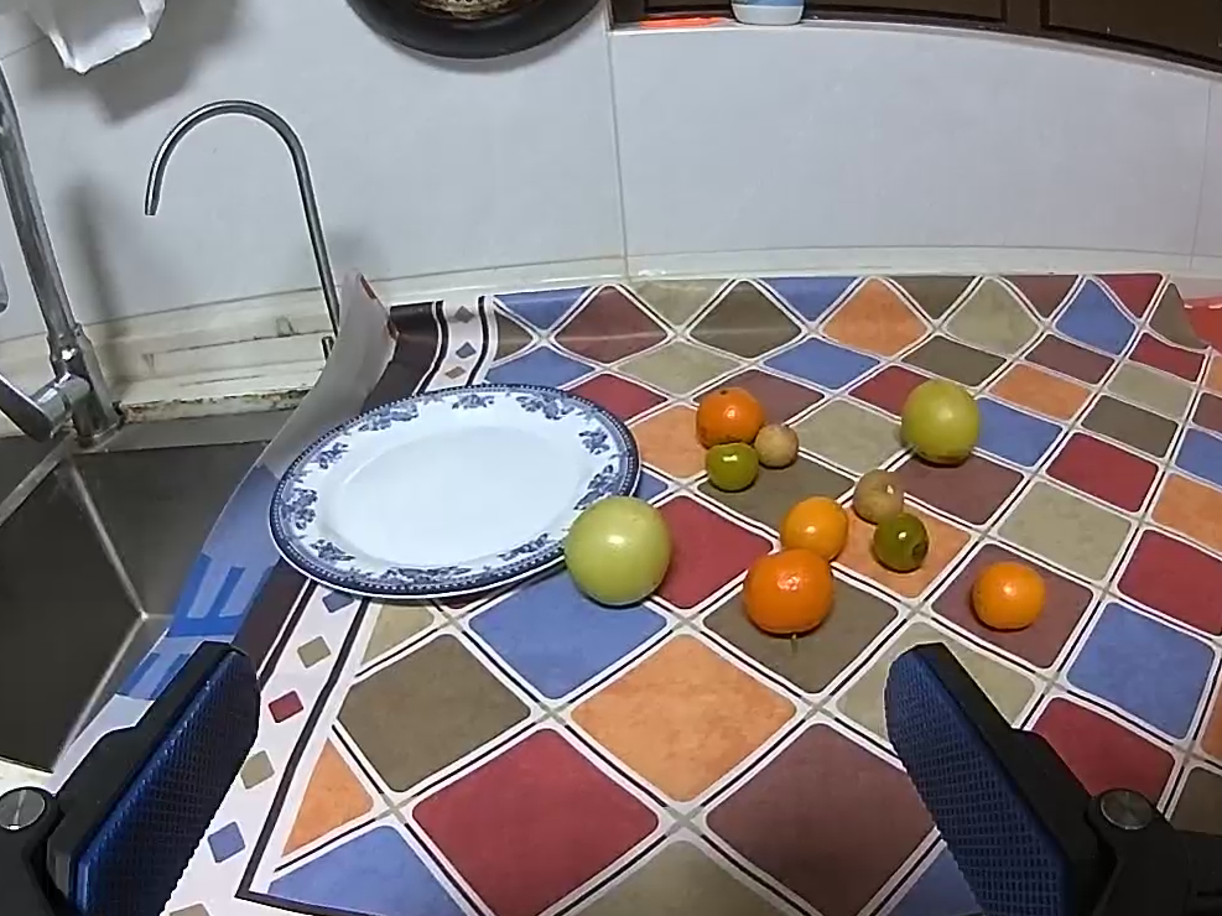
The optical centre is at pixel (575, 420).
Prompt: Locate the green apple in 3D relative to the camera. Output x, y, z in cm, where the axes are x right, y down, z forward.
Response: 2.0, 5.2, 33.8

